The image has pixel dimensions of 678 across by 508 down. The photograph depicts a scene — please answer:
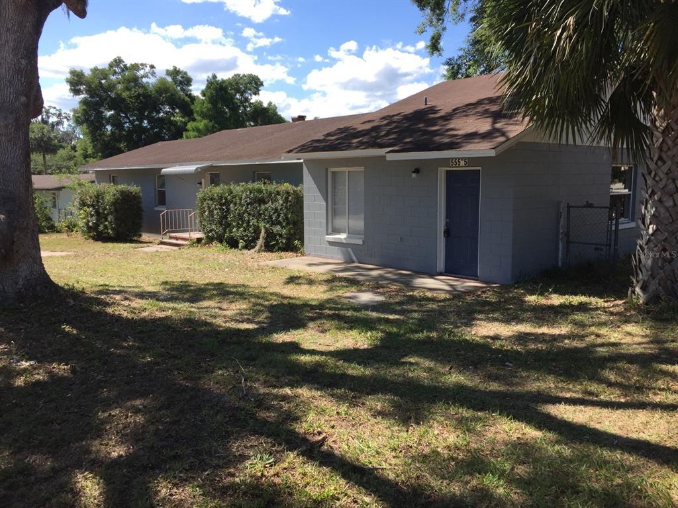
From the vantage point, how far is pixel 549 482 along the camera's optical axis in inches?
141

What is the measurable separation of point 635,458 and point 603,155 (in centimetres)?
1038

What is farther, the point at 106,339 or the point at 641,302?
the point at 641,302

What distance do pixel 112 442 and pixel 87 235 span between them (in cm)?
1809

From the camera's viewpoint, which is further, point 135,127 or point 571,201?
point 135,127

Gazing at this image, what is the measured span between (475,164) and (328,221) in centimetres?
446

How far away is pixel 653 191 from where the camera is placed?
26.3ft

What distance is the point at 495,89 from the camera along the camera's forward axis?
1277cm

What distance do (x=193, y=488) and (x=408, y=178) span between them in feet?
29.7

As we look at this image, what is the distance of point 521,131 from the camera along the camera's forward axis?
9.48 metres

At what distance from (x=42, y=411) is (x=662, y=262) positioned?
8.14m

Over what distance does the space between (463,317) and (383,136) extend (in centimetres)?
563

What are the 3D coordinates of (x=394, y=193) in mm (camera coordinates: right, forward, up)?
(1217, 12008, 1333)

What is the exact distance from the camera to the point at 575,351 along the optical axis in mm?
6418

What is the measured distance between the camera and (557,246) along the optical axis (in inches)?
441

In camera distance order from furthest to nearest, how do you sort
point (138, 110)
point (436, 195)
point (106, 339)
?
point (138, 110), point (436, 195), point (106, 339)

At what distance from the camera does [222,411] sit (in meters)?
4.66

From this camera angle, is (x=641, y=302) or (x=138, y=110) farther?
(x=138, y=110)

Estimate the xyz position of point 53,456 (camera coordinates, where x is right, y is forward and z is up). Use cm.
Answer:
(-207, 397, -147)

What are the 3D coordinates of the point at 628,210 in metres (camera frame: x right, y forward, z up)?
(7.67, 14.48, 1.17)

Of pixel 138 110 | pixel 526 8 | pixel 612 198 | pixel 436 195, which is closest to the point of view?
pixel 526 8

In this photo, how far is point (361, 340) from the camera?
22.6ft

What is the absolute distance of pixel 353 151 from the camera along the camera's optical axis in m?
12.0
